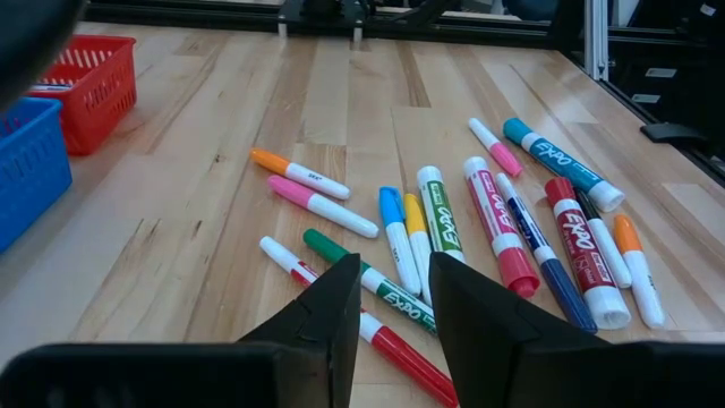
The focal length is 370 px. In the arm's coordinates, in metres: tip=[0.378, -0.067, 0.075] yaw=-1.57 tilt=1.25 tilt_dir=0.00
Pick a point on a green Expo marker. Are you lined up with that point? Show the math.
Green Expo marker: at (323, 245)
Going straight down, the gripper lands at: (383, 400)
Error right in the picture ≈ -0.033 m
Error up in the picture ≈ 0.082 m
Picture right, in the arm's axes = (cos(yaw), sin(yaw)) = (cos(-1.57), sin(-1.57)) = (0.001, -1.000)
Picture up, in the arm's axes = (-sin(yaw), cos(yaw)) = (1.000, 0.001)
Move = error right × picture right + error up × picture up = -0.033 × (0.001, -1.000) + 0.082 × (1.000, 0.001) = (0.082, 0.033) m
Target = tip + move = (0.378, -0.067) + (0.082, 0.033) = (0.460, -0.034) m
Length of the move = √(0.082² + 0.033²) = 0.088 m
Lined up (within 0.02 m)? 0.088 ≥ 0.02, so no
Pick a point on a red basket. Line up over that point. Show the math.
Red basket: at (74, 69)
Going straight down, the gripper lands at: (383, 400)
Error right in the picture ≈ -0.274 m
Error up in the picture ≈ 0.258 m
Picture right, in the arm's axes = (cos(yaw), sin(yaw)) = (cos(-1.57), sin(-1.57)) = (0.001, -1.000)
Picture up, in the arm's axes = (-sin(yaw), cos(yaw)) = (1.000, 0.001)
Move = error right × picture right + error up × picture up = -0.274 × (0.001, -1.000) + 0.258 × (1.000, 0.001) = (0.258, 0.274) m
Target = tip + move = (0.378, -0.067) + (0.258, 0.274) = (0.636, 0.207) m
Length of the move = √(0.258² + 0.274²) = 0.376 m
Lined up to begin with (within 0.02 m)? 0.376 ≥ 0.02, so no
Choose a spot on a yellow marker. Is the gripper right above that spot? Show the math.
Yellow marker: at (414, 213)
Going straight down, the gripper lands at: (383, 400)
Error right in the picture ≈ 0.023 m
Error up in the picture ≈ 0.111 m
Picture right, in the arm's axes = (cos(yaw), sin(yaw)) = (cos(-1.57), sin(-1.57)) = (0.001, -1.000)
Picture up, in the arm's axes = (-sin(yaw), cos(yaw)) = (1.000, 0.001)
Move = error right × picture right + error up × picture up = 0.023 × (0.001, -1.000) + 0.111 × (1.000, 0.001) = (0.111, -0.023) m
Target = tip + move = (0.378, -0.067) + (0.111, -0.023) = (0.489, -0.090) m
Length of the move = √(0.111² + (-0.023)²) = 0.113 m
Lined up (within 0.02 m)? 0.113 ≥ 0.02, so no
